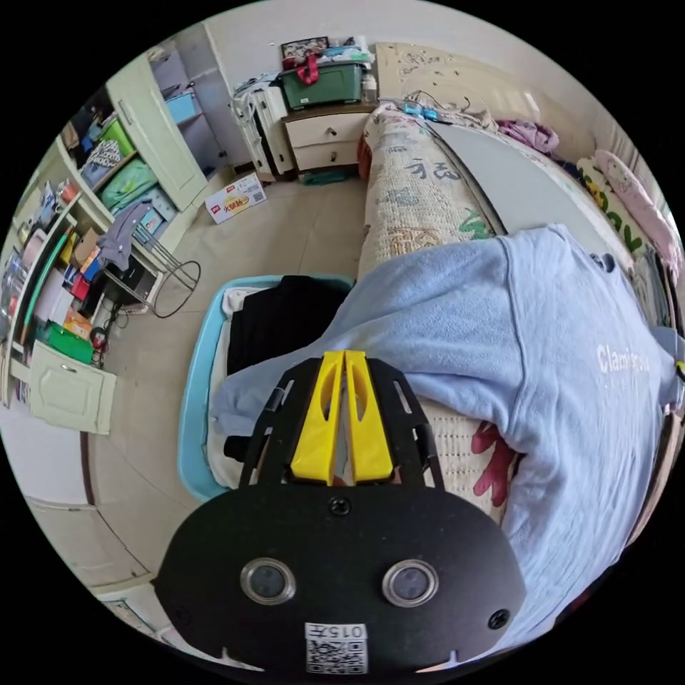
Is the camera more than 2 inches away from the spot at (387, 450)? yes
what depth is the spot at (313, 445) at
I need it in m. 0.068 meters
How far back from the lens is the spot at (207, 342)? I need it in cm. 40.8 centimeters
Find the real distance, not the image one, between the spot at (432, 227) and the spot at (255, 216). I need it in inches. 44.8 inches
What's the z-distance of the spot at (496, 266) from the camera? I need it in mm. 141 millimeters
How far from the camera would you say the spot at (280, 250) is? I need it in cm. 79.8 centimeters
